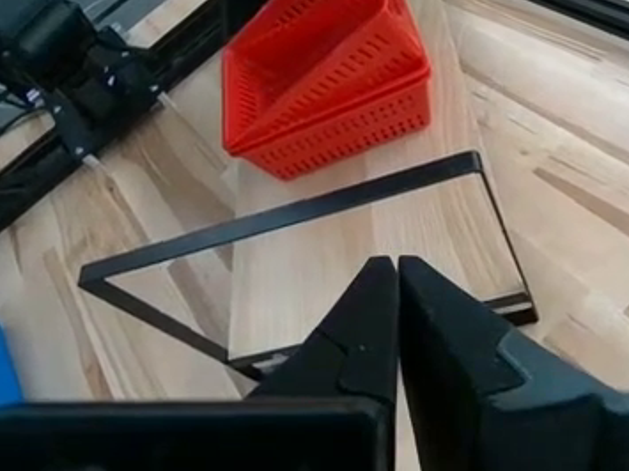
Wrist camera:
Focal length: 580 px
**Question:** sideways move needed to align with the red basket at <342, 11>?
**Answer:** 1.4 centimeters left

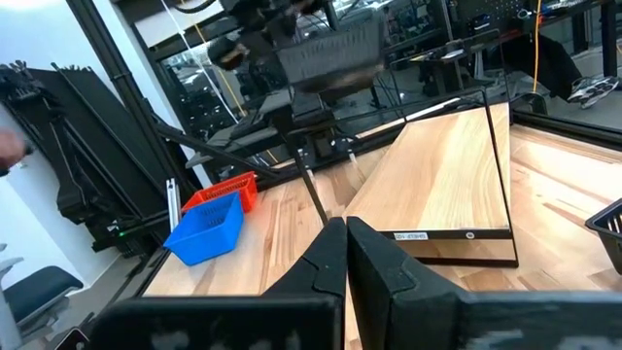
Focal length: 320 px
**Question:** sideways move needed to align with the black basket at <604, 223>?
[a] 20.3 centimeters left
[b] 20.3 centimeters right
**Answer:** [b]

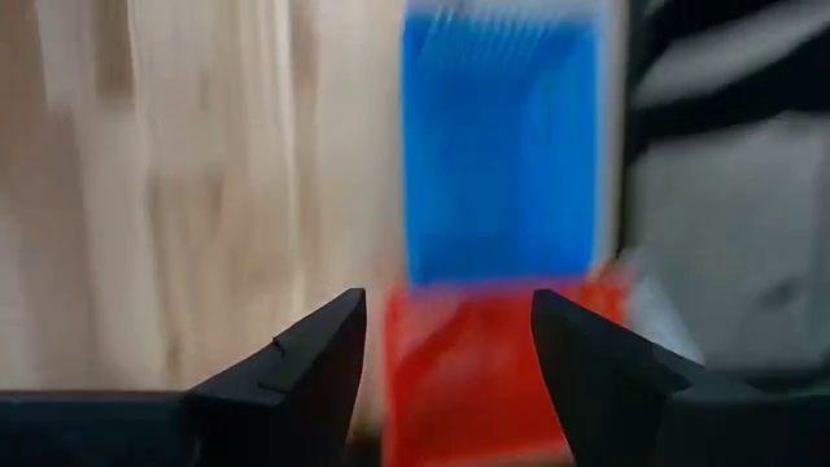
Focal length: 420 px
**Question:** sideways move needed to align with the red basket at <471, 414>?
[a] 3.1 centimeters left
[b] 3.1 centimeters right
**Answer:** [b]

